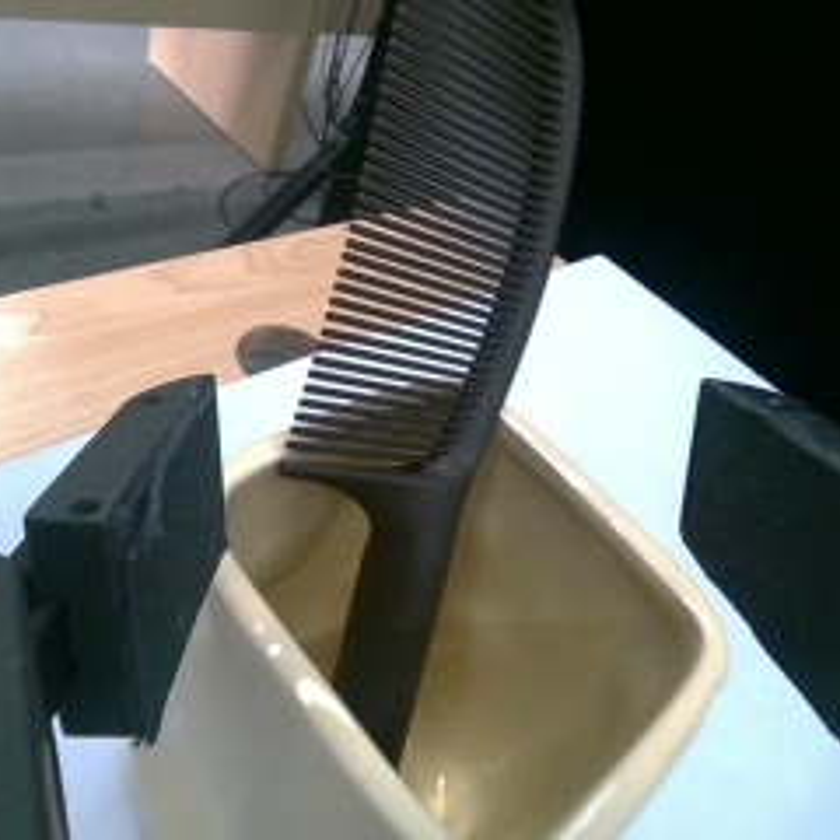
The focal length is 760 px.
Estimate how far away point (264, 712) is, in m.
0.114
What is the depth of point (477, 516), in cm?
17.8
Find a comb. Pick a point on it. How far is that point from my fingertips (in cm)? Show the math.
Where the fingertips would meet: at (447, 463), depth ≈ 11.2 cm
Comb: at (467, 159), depth ≈ 13.1 cm
Ahead = object depth - fingertip depth = 13.1 - 11.2 = 1.9 cm
Right of the fingertips ≈ 0.5 cm
Down from the fingertips ≈ -5.1 cm
Straight-line distance = √(ahead² + right² + down²) = √(1.9² + 0.5² + (-5.1)²) = 5.5 cm
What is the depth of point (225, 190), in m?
1.799
